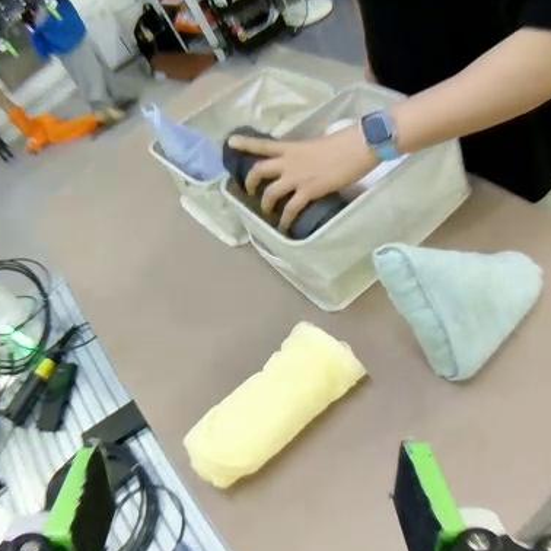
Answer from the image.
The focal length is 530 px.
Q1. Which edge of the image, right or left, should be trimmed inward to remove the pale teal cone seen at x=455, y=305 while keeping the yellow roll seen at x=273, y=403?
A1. right

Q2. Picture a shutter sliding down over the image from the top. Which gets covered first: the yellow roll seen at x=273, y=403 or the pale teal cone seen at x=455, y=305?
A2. the pale teal cone

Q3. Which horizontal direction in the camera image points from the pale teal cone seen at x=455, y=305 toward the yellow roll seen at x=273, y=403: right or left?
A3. left

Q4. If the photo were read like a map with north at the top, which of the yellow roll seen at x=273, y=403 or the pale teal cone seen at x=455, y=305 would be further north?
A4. the pale teal cone

